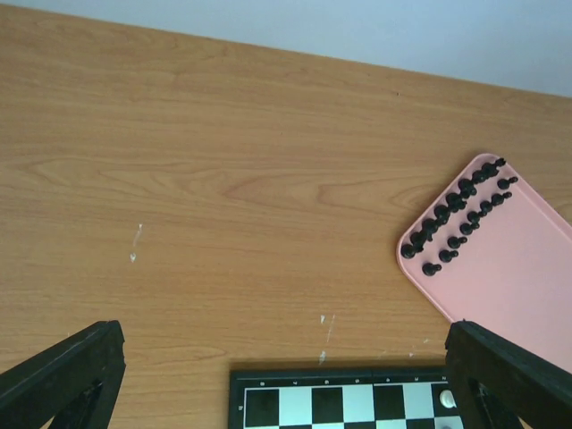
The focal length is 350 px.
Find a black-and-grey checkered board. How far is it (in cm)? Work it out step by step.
Location: (354, 404)
Opposite edges: (240, 402), (440, 402)
Size in pixels = 440 - 240 = 200 px
Real size: about 20.3 cm
Depth = focal length * real size / size in pixels = 350 * 20.3 / 200 = 35.5 cm
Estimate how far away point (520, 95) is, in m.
0.519
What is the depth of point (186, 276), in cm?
35.8
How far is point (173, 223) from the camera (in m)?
0.370
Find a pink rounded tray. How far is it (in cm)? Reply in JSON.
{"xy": [507, 281], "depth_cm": 42.5}
